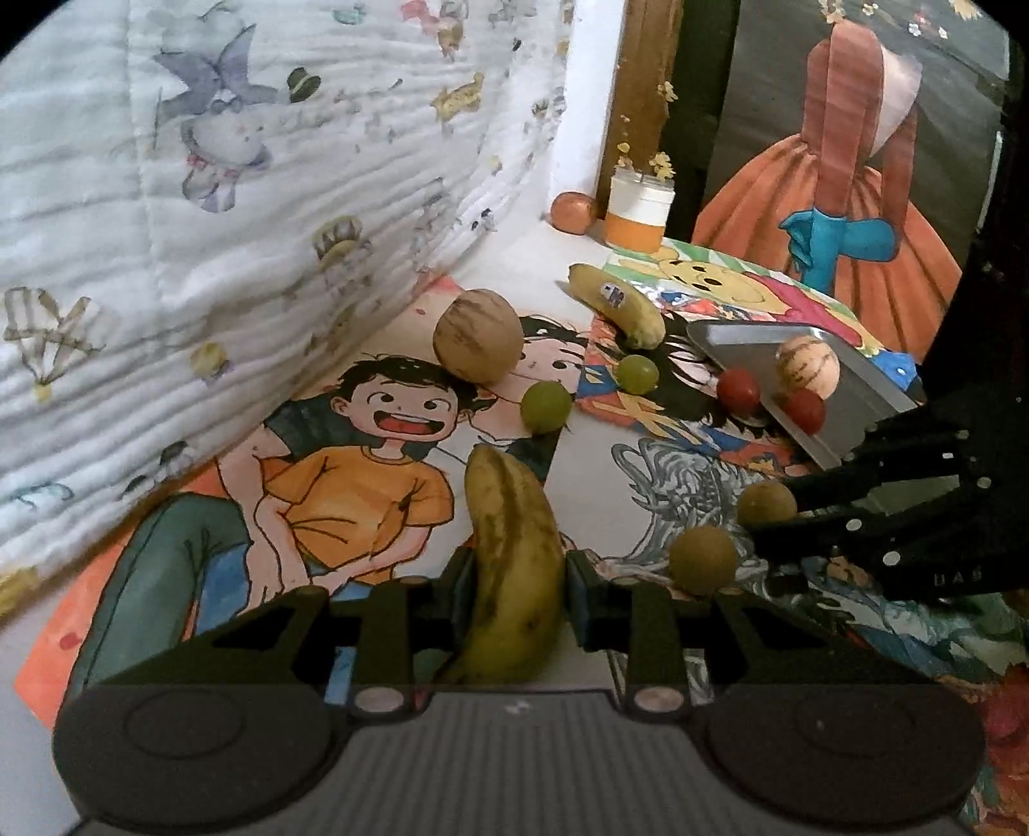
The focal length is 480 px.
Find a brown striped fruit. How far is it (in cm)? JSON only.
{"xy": [476, 337], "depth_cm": 24.2}
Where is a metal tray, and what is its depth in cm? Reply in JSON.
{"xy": [866, 396], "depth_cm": 33.9}
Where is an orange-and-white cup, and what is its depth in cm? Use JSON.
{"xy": [641, 201], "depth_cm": 51.7}
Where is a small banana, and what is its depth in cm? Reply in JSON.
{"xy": [612, 297], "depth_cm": 36.0}
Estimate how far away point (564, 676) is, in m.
0.137
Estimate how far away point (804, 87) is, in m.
0.549
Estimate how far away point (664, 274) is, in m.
0.518
